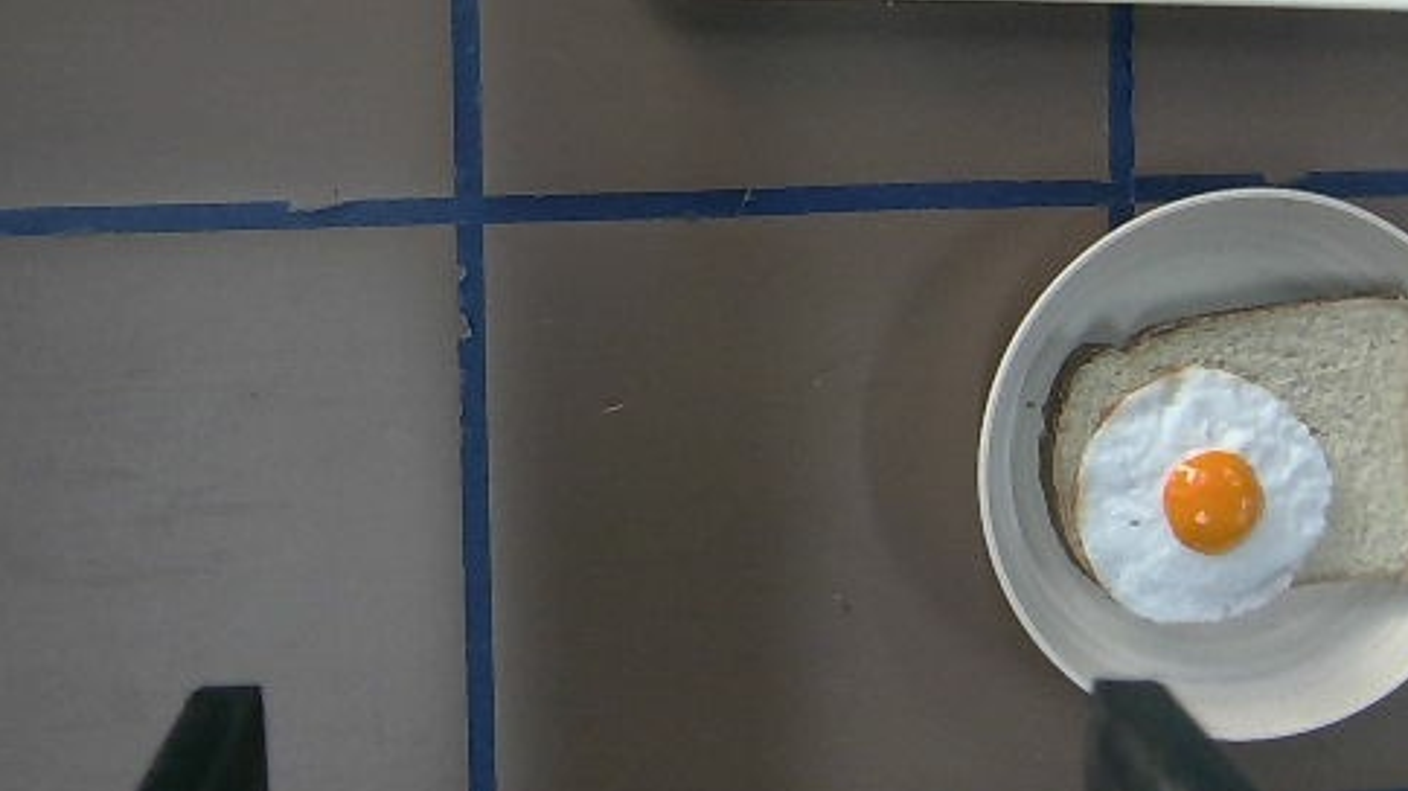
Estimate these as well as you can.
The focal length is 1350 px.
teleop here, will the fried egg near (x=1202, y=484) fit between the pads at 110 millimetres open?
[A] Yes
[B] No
[A] Yes
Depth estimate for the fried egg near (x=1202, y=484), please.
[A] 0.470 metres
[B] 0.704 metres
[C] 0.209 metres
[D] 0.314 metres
[A] 0.470 metres
